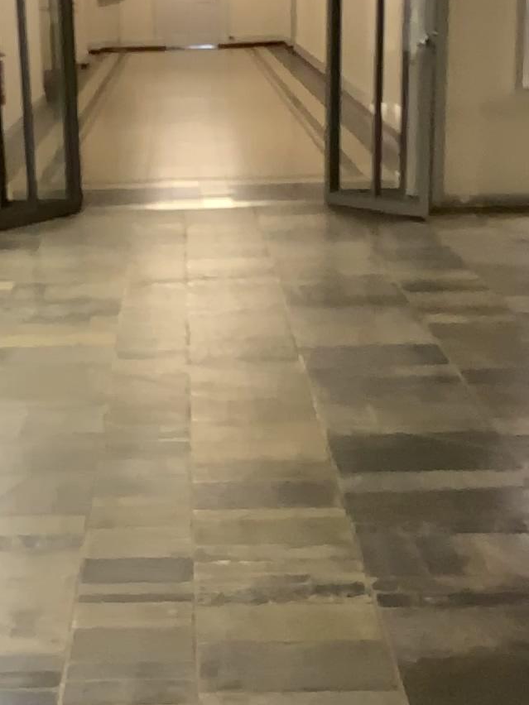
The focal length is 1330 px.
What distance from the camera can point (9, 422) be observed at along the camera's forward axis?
15.3 ft

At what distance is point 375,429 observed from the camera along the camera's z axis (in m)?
4.60

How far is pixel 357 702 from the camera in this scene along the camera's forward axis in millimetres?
2941

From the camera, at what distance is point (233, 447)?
442 centimetres

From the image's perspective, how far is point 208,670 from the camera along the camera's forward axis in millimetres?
3059
